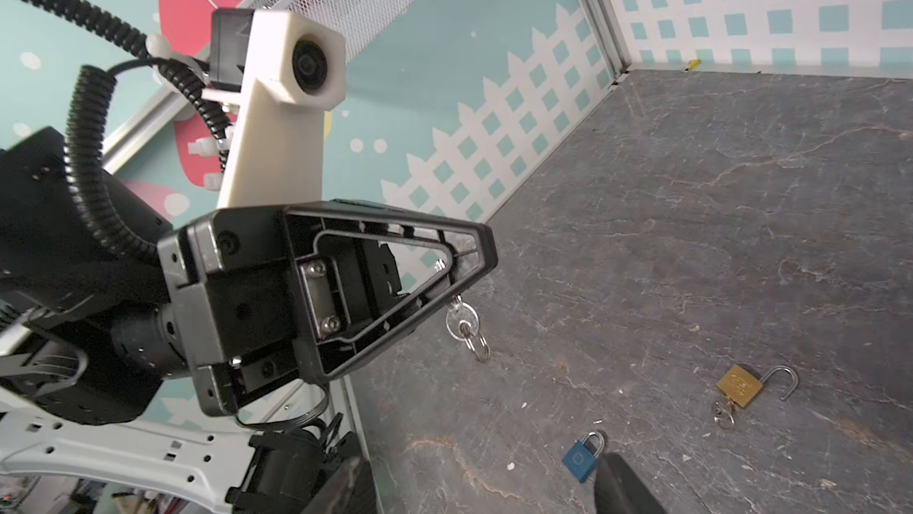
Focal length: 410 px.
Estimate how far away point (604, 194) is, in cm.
57.6
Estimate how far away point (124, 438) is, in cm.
36.7
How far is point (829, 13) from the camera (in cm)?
47.3
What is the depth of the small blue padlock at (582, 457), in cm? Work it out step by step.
Physical size ≈ 4.4 cm
Opposite edges: (572, 472), (601, 433)
Apparent size = sqrt((601 - 572)^2 + (472 - 433)^2) = 49 px
Depth = focal length * physical size / apparent size = 410 * 4.4 / 49 = 36.8 cm
